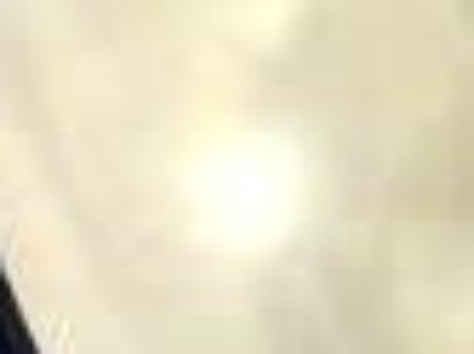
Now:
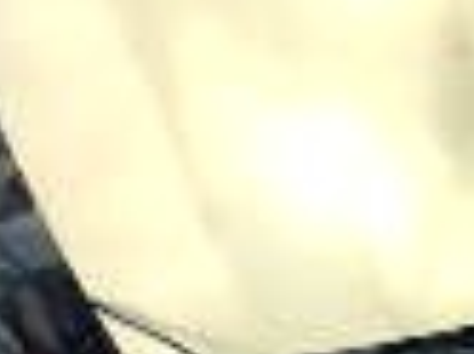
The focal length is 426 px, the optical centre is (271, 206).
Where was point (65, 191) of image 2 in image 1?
[67, 292]
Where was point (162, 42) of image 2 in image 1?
[345, 105]
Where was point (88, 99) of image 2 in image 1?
[152, 162]
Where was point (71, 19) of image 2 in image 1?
[151, 9]
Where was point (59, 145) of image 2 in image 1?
[72, 221]
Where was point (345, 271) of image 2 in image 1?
out of view
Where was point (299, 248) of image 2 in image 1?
out of view
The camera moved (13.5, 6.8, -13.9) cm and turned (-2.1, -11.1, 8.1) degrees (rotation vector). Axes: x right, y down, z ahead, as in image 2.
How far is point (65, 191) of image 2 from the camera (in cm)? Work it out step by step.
In image 1: (67, 292)
Lens distortion: too large to triangulate
Depth ~ 38.5 cm
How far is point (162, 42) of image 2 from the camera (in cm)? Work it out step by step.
In image 1: (345, 105)
Lens distortion: too large to triangulate
Depth ~ 29.7 cm
